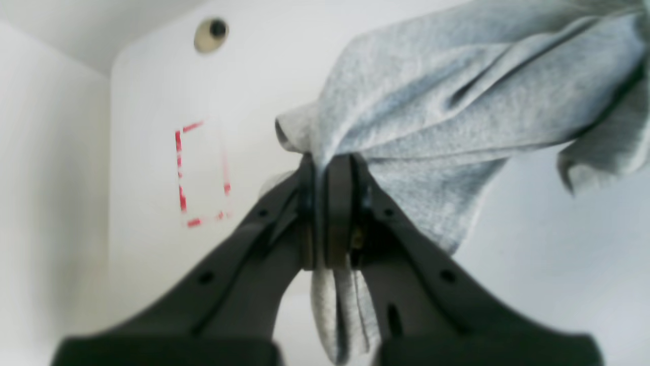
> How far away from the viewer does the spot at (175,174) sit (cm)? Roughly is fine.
42 cm
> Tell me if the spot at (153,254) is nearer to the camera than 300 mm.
nope
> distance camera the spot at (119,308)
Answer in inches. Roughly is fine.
16 in
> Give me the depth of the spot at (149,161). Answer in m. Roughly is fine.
0.45 m
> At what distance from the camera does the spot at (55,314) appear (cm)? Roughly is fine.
47 cm
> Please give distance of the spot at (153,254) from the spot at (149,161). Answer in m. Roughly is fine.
0.15 m
